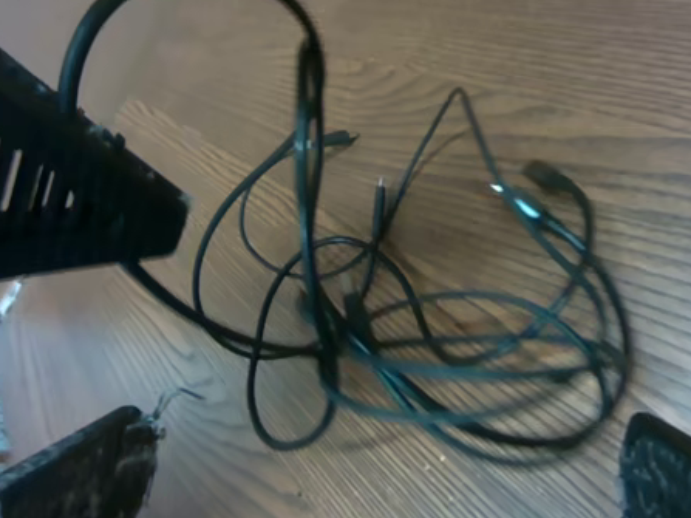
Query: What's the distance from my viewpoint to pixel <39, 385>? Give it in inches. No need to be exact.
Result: 25 inches
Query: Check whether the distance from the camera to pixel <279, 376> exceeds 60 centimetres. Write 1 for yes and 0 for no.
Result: 0
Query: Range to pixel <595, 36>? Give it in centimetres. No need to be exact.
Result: 28 centimetres
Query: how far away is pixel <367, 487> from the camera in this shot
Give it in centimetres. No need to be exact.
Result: 29 centimetres
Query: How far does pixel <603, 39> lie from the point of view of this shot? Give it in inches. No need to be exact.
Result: 11 inches
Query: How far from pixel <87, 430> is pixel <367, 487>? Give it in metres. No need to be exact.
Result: 0.24 metres
